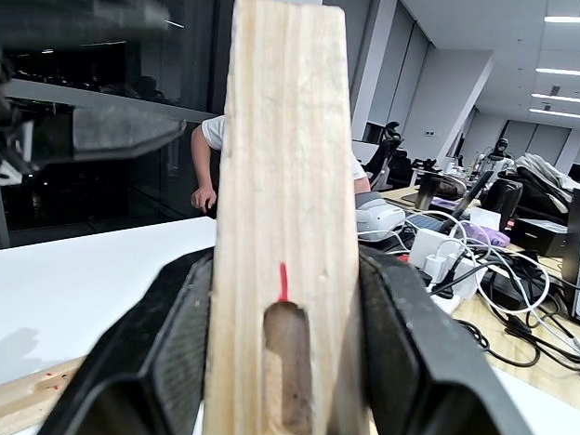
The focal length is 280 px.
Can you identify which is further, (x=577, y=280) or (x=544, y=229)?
(x=544, y=229)

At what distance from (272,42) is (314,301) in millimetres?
86

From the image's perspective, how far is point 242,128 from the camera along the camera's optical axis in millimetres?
90

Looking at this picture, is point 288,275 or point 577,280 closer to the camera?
point 288,275

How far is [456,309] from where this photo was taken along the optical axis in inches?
20.16

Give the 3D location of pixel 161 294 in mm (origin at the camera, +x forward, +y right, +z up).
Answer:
(60, -28, -17)

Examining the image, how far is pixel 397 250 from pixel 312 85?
62.6 centimetres

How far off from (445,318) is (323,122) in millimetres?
66

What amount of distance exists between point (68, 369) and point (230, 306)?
10.16 inches

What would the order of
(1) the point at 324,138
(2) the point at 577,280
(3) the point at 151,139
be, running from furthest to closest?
(2) the point at 577,280
(3) the point at 151,139
(1) the point at 324,138

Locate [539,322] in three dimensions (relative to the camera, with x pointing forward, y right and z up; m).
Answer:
(0.516, 0.462, -0.194)

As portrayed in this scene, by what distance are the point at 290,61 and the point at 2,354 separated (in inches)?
14.31

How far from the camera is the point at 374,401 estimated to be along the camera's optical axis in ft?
0.21

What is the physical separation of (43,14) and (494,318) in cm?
66.3

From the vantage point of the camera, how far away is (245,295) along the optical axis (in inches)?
2.83

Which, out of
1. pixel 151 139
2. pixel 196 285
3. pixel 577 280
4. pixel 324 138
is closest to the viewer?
pixel 196 285

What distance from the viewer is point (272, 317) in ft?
0.24

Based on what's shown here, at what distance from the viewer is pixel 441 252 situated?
53.9 cm

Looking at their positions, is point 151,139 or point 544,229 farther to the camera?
point 544,229

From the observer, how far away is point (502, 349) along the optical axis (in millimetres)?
423

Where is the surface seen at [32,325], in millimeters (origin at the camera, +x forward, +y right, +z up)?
(294, -279, -117)

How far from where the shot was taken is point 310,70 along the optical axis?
0.321 ft

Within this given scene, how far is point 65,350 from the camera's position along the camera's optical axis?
274mm
